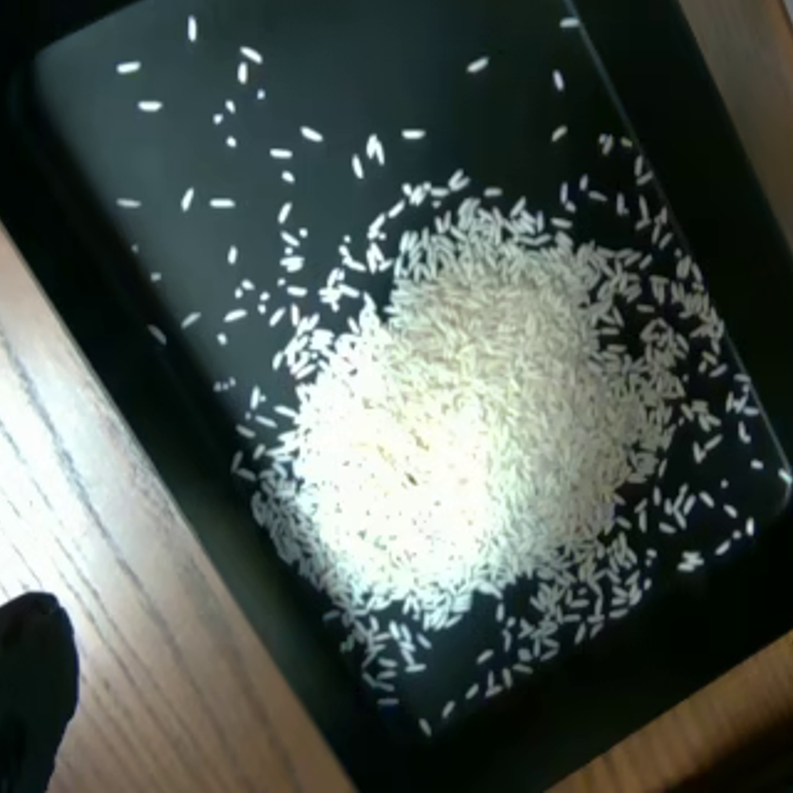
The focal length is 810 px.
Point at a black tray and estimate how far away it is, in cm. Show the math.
Location: (3, 53)
Edges: (143, 445), (714, 92)
Span in the image = √((714 - 143)² + (445 - 92)²) = 671 px
Real span ≈ 19.3 cm
Distance from the camera = focal length · real span / span in the image = 810 · 19.3 / 671 = 23.3 cm
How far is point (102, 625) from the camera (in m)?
0.249
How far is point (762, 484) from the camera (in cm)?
28.3
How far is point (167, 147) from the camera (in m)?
0.234
